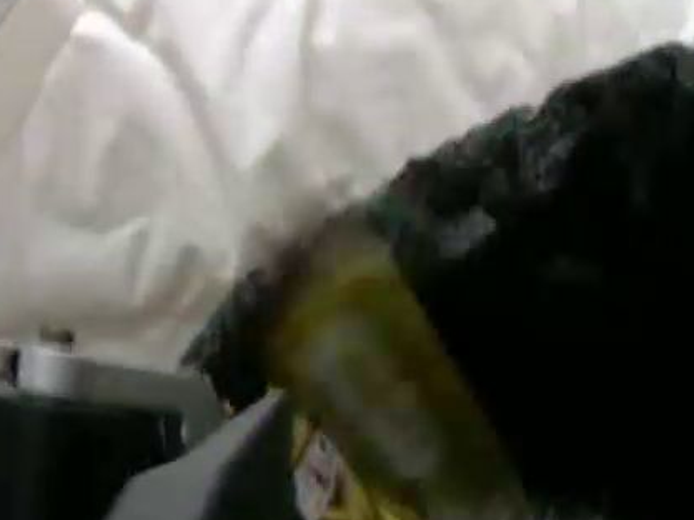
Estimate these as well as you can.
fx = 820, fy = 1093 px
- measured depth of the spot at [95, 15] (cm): 60.4
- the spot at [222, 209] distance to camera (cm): 61.4
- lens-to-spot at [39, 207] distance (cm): 61.3
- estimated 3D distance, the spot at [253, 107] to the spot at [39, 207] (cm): 15.8
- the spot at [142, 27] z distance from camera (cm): 61.0
